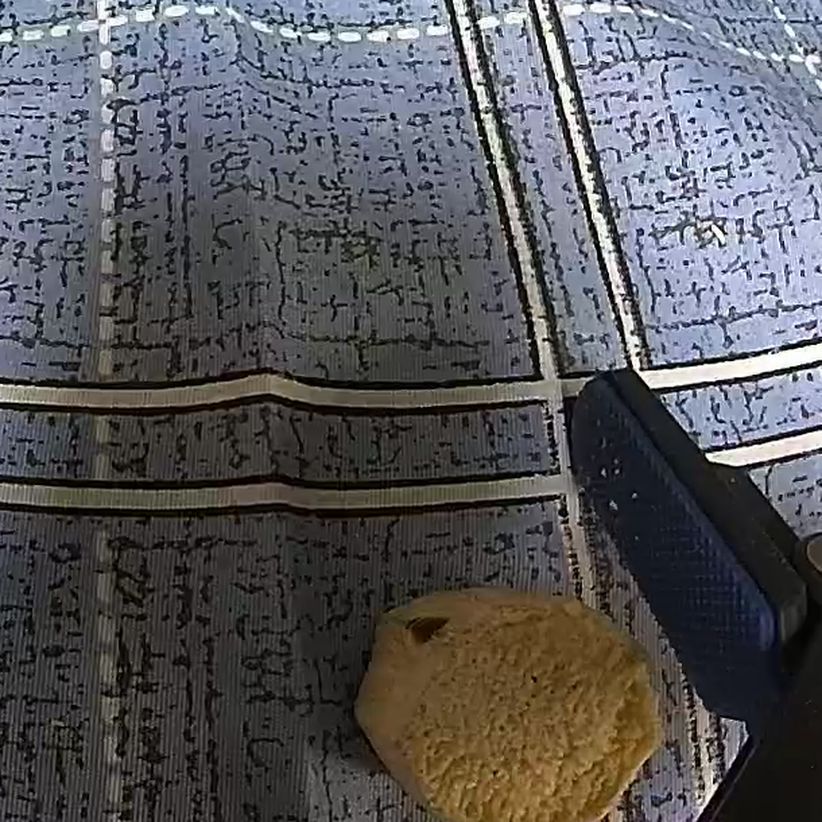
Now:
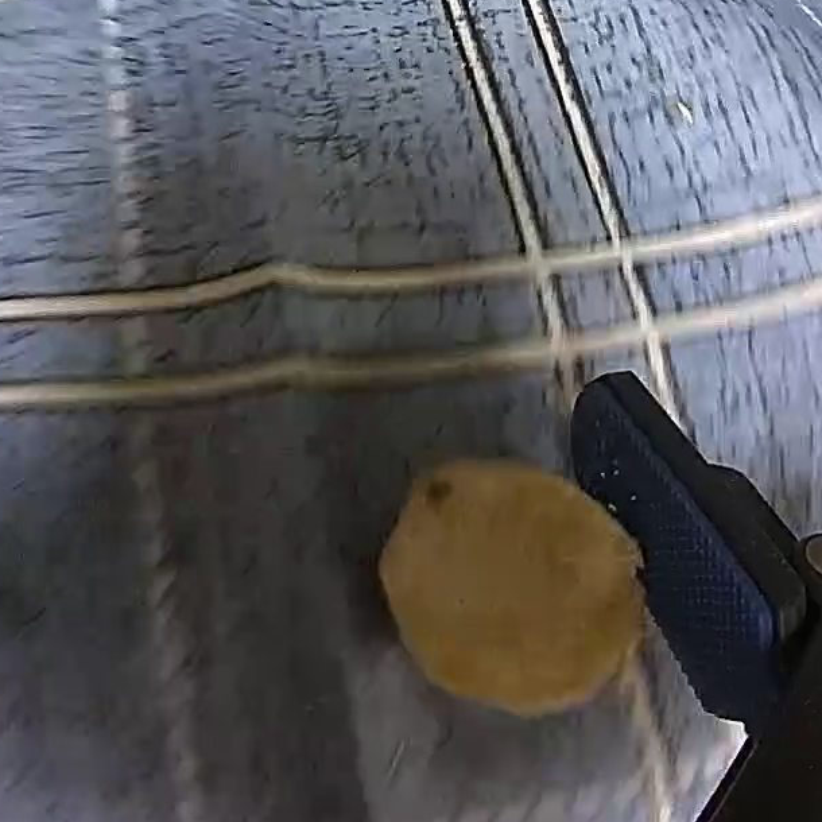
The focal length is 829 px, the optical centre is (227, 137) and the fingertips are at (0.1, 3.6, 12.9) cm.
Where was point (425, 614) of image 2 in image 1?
[409, 745]
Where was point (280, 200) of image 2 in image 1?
[277, 302]
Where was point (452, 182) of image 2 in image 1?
[466, 293]
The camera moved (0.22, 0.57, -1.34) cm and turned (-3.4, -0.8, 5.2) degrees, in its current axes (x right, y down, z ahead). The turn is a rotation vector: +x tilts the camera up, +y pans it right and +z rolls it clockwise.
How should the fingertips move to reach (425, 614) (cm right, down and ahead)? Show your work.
In image 1: (409, 745)
Lens distortion: too large to triangulate
Estimated depth ≈ 9.2 cm
Right of the camera ≈ 2.6 cm
Down from the camera ≈ 6.2 cm
Offset = (right, down, depth) - fingertips = (2.6, 6.2, 9.2) - (0.1, 3.6, 12.9) = (2.5, 2.6, -3.7) cm
Between the fingers? maybe
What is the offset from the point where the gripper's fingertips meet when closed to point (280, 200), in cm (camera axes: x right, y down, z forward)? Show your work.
In image 1: (277, 302)
Lens distortion: small
With the camera's turn undone = (277, 302) rotated by (3.4, 0.8, -5.2) degrees = (300, 246)
Parallax in y = 246 - 200 = 46 px
Pixels from centre = 246 - 137 = 109 px
Depth = (focal length · move down - pixels from centre · move ahead) / parallax = (829 · 0.57 - 109 · (-1.34)) / 46 = (472.53 - (-146.06)) / 46 = 618.59 / 46 = 13.4 cm
Right of the camera = (x - centre x) · depth / focal length = (280 - 227) · 13.4 / 829 = 0.9 cm
Down from the camera = (y - centre y) · depth / focal length = (200 - 137) · 13.4 / 829 = 1.0 cm
Offset = (right, down, depth) - fingertips = (0.9, 1.0, 13.4) - (0.1, 3.6, 12.9) = (0.8, -2.6, 0.5) cm
Between the fingers? no
